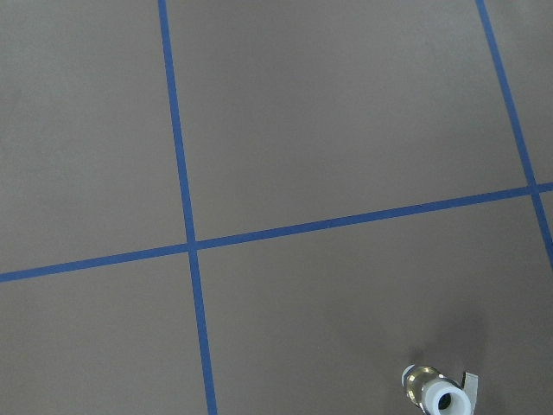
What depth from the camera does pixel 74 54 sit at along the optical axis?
1.701ft

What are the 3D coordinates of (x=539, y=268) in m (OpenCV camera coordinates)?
(0.297, 0.067, 0.451)

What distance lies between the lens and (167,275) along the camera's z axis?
467 mm

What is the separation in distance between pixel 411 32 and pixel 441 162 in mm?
172

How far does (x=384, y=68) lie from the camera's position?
49.8cm

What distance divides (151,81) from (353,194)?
290mm

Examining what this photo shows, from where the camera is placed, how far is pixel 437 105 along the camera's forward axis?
48.7 centimetres

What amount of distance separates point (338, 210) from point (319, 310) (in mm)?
117

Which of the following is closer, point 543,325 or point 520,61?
point 543,325

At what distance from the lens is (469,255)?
45.7 centimetres

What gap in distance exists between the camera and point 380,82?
0.495 m

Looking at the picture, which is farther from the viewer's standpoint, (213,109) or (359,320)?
(213,109)

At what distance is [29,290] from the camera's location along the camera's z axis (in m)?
0.471

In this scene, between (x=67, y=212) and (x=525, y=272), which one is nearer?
(x=525, y=272)

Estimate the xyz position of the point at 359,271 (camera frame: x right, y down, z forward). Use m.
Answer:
(0.095, 0.071, 0.459)

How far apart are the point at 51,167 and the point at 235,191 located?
23.1 cm

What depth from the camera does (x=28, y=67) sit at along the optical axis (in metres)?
0.518

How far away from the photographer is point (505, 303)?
446 millimetres

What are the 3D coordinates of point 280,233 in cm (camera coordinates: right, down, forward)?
(0.5, 2.9, 47.0)

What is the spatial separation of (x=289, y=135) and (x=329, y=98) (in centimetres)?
6.8

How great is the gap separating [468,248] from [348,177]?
15.8 cm
